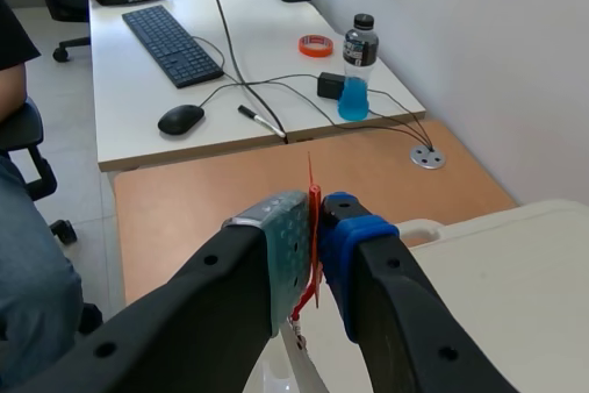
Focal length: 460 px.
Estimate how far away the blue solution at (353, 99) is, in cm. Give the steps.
Physical size ≈ 9.1 cm
Edge pixels: (353, 78), (353, 120)
Apparent size = 120 - 78 = 42 px
Distance from the camera = focal length × physical size / apparent size = 460 × 9.1 / 42 = 99.7 cm
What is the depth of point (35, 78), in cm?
219.6
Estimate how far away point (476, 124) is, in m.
0.949
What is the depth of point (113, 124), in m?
0.902
